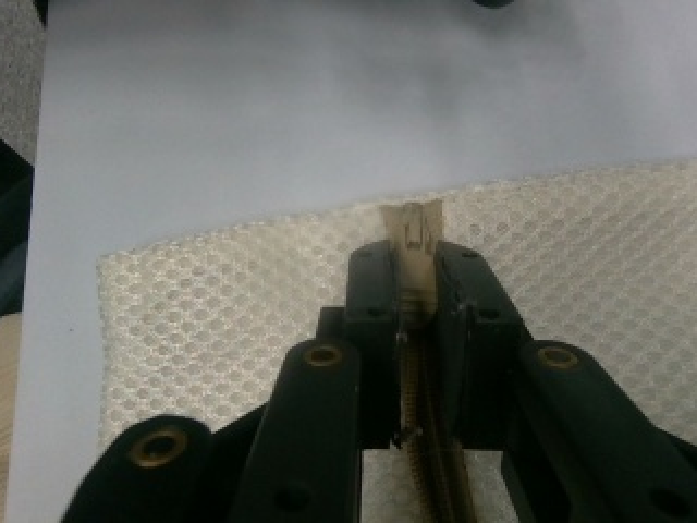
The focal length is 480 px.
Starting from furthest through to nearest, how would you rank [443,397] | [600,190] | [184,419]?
[600,190] > [443,397] > [184,419]

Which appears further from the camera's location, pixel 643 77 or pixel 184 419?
pixel 643 77

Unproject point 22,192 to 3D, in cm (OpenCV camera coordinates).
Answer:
(-20.6, -4.4, 30.6)

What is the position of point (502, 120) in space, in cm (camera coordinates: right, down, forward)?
(4.3, -3.9, 13.0)

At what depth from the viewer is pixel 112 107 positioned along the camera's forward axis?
149 mm

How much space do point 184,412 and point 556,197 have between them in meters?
0.11

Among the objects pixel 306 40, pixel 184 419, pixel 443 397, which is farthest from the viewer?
pixel 306 40

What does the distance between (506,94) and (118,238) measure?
0.12 metres

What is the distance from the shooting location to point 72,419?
0.12 metres

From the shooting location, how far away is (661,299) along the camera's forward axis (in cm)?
10.8

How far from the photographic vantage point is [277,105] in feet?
0.46

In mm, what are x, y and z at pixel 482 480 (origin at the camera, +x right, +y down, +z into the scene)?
(25, 41, 88)

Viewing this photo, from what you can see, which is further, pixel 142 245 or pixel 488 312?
pixel 142 245

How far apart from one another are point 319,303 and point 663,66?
4.53 inches

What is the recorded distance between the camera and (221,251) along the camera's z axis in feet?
0.40

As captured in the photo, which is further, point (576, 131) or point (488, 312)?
point (576, 131)

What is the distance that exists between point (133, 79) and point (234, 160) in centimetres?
4.7

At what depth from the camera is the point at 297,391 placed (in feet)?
0.21

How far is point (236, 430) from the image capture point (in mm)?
65

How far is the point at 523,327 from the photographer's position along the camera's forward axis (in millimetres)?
73

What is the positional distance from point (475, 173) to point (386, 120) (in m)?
0.03

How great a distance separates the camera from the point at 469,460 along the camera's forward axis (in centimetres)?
8.8

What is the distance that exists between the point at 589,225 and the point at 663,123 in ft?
0.13
